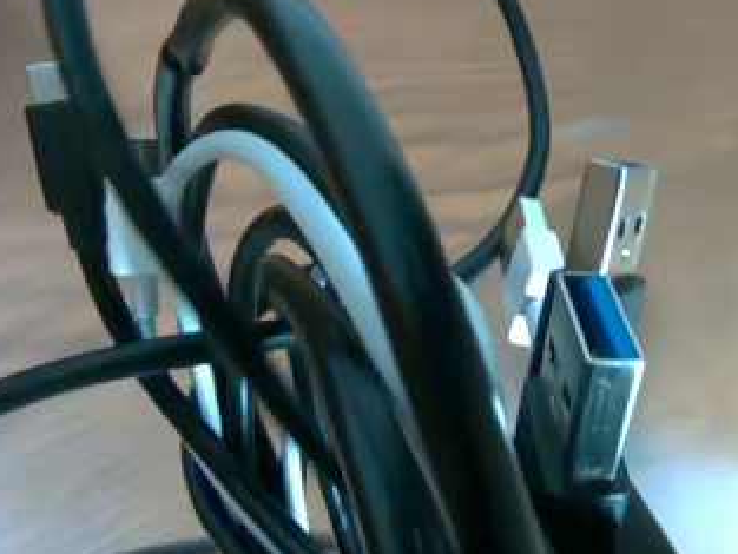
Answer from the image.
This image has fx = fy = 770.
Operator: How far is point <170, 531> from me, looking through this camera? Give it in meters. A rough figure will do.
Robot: 0.28 meters
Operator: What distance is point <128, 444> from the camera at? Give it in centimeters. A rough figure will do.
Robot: 27 centimeters
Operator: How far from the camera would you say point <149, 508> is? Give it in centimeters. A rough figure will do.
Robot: 27 centimeters
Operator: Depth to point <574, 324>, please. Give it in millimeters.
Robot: 79 millimeters
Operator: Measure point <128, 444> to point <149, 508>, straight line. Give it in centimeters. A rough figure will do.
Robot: 2 centimeters
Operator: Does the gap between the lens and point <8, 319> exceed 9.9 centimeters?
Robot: yes
